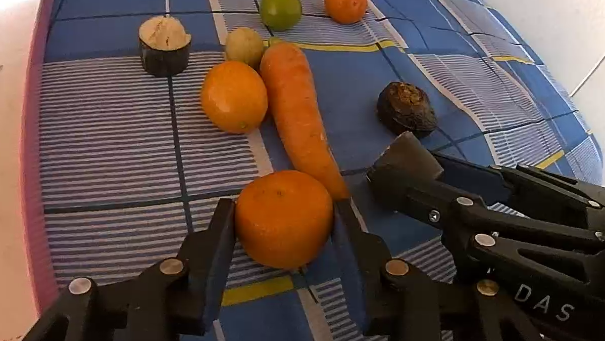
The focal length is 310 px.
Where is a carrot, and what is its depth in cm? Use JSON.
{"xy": [286, 73], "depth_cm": 16.9}
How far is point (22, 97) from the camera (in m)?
0.105
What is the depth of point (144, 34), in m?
0.164
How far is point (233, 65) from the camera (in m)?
0.158
